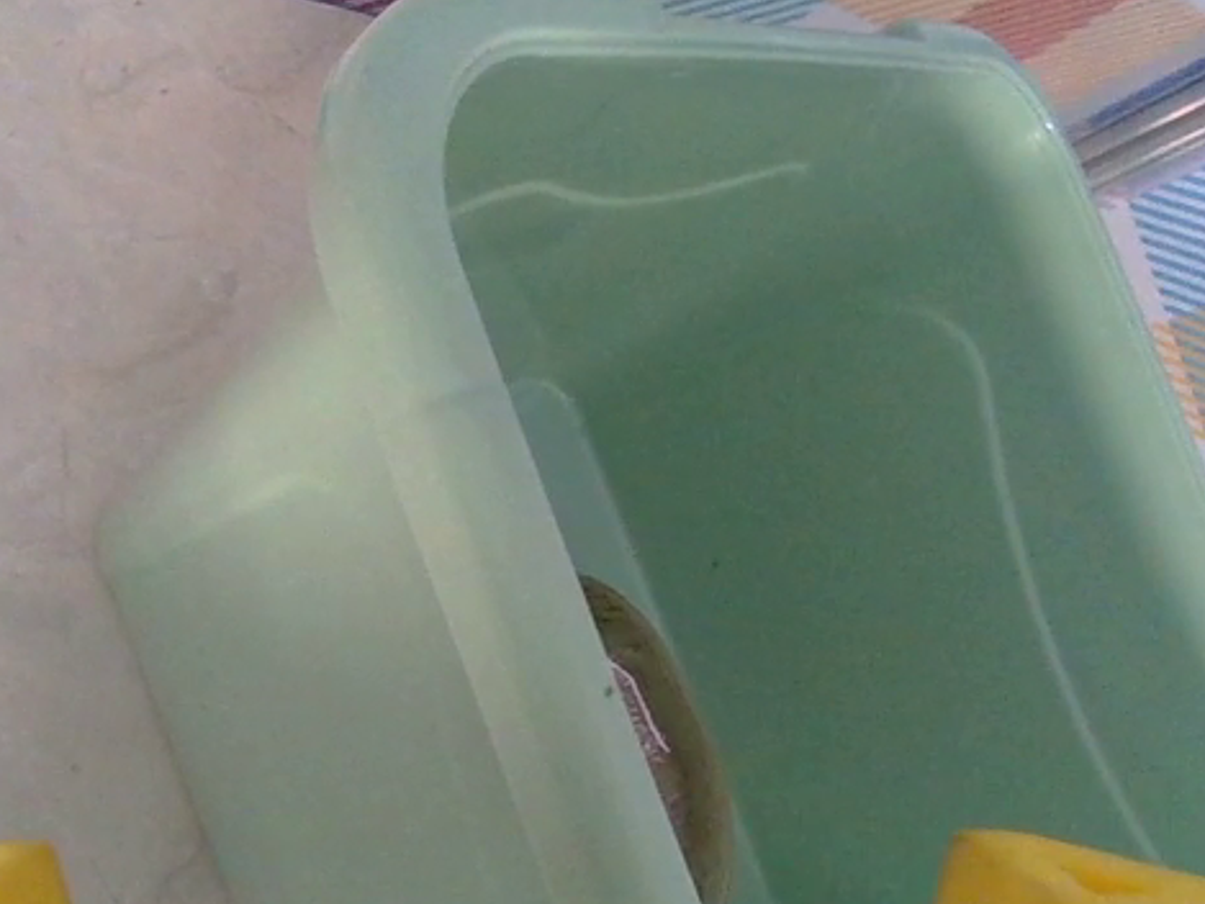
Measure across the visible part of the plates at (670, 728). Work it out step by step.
True span: about 10.6 cm
Opposite edges: (618, 592), (729, 883)
Span in pixels = sqrt((729 - 618)^2 + (883 - 592)^2) = 311 px
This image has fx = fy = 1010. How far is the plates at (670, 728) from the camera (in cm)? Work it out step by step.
Distance from the camera = focal length * true span / span in pixels = 1010 * 10.6 / 311 = 34.4 cm
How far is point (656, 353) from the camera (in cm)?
36.8
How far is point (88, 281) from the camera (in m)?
0.298
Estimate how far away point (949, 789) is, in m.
0.341
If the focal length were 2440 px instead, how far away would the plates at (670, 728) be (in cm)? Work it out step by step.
Distance from the camera = focal length * true span / span in pixels = 2440 * 10.6 / 311 = 83.2 cm
